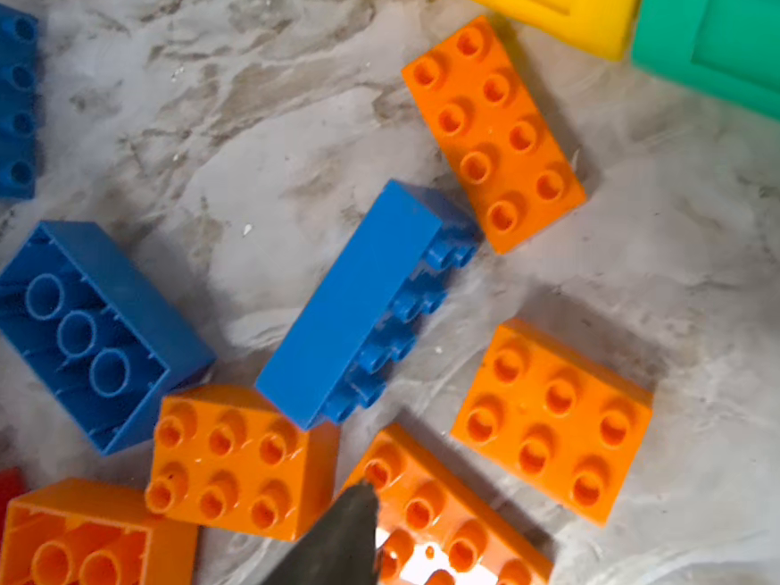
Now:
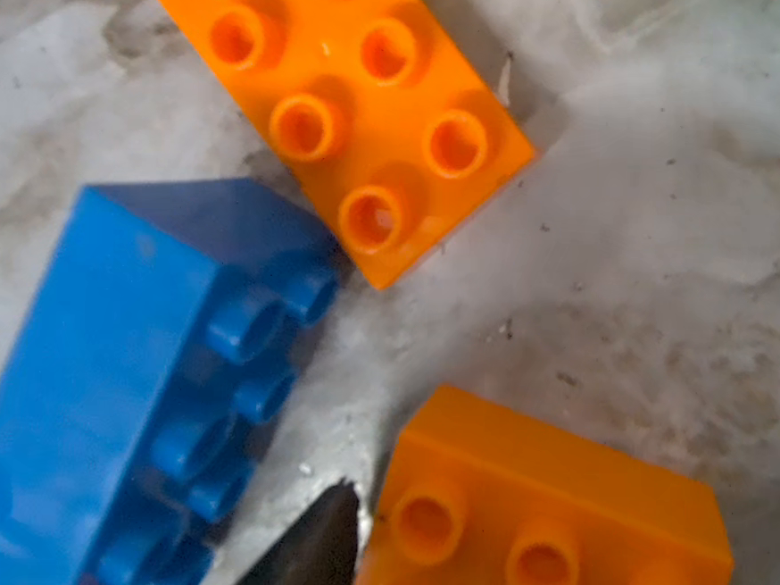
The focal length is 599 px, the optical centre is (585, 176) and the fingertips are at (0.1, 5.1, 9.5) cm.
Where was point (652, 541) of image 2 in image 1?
[616, 396]
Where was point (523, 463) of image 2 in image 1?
[560, 350]
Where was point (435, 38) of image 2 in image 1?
[544, 133]
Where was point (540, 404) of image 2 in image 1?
[570, 334]
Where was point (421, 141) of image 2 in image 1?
[531, 182]
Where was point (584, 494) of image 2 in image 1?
[587, 372]
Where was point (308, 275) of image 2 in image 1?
[466, 241]
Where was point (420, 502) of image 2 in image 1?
[504, 358]
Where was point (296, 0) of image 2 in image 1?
[479, 105]
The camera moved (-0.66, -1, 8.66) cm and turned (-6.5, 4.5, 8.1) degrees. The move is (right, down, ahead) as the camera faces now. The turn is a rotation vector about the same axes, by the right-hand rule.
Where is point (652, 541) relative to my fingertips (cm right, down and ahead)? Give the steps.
In image 1: (616, 396)
Lens distortion: small
With the camera's turn undone = (616, 396) rotated by (6.5, -4.5, -8.1) degrees = (594, 318)
Parallax in y = 318 - 541 = -223 px
Pixels from centre = 318 - 176 = 142 px
Depth = (focal length · move down - pixels from centre · move ahead) / parallax = (599 · (-1) - 142 · 8.66) / (-223) = (-599 - 1229.72) / (-223) = -1828.72 / (-223) = 8.2 cm
Right of the camera ≈ 0.9 cm
Down from the camera ≈ 4.7 cm
From the fingertips = (right, down, depth) - fingertips = (0.9, 4.7, 8.2) - (0.1, 5.1, 9.5) = (0.8, -0.4, -1.3) cm
Between the fingers? yes
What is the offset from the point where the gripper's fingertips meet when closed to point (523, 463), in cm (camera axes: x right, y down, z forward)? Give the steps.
In image 1: (560, 350)
Lens distortion: small
With the camera's turn undone = (560, 350) rotated by (6.5, -4.5, -8.1) degrees = (534, 284)
Parallax in y = 284 - 463 = -179 px
Pixels from centre = 284 - 176 = 108 px
Depth = (focal length · move down - pixels from centre · move ahead) / parallax = (599 · (-1) - 108 · 8.66) / (-179) = (-599 - 935.28) / (-179) = -1534.28 / (-179) = 8.6 cm
Right of the camera ≈ -0.9 cm
Down from the camera ≈ 3.8 cm
From the fingertips = (right, down, depth) - fingertips = (-0.9, 3.8, 8.6) - (0.1, 5.1, 9.5) = (-1.0, -1.3, -0.9) cm
Between the fingers? maybe
